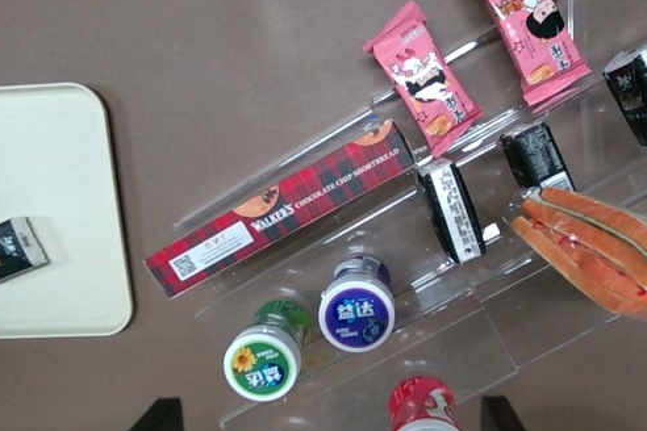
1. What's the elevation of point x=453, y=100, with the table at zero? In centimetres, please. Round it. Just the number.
7
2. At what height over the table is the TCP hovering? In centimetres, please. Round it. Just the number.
37
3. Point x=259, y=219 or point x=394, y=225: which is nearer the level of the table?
point x=394, y=225
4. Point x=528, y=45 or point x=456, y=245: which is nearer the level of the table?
point x=528, y=45
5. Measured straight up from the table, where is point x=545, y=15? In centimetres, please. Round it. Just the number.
7
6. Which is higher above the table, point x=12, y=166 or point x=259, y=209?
point x=259, y=209
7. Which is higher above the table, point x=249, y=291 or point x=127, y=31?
point x=249, y=291
